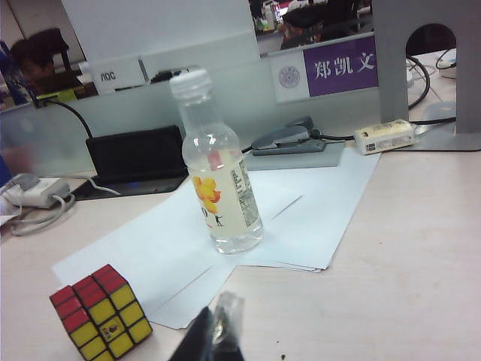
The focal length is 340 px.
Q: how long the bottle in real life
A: About 8.0 inches
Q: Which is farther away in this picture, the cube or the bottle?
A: The bottle
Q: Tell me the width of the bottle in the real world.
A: About 2.3 inches
